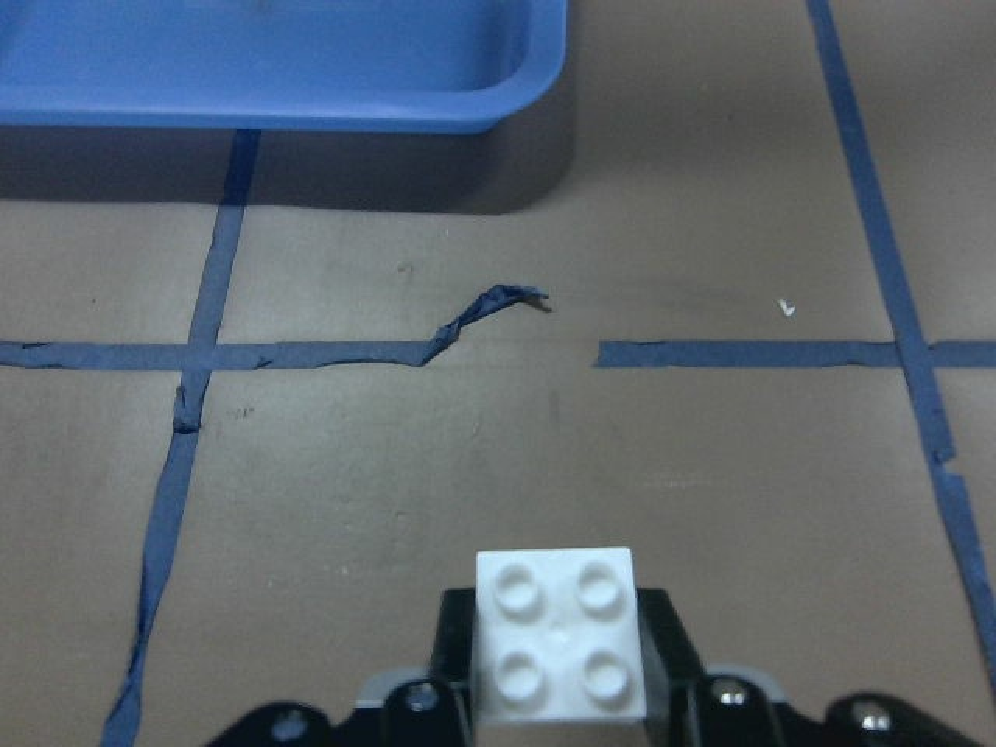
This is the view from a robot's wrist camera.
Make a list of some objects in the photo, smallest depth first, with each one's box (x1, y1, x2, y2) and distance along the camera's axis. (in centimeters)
blue tape: [808, 0, 996, 696]; 24.1 cm
blue tape: [0, 285, 546, 370]; 26.4 cm
blue tape: [596, 341, 898, 369]; 26.5 cm
blue tape: [931, 341, 996, 369]; 26.5 cm
blue tape: [101, 131, 260, 747]; 30.5 cm

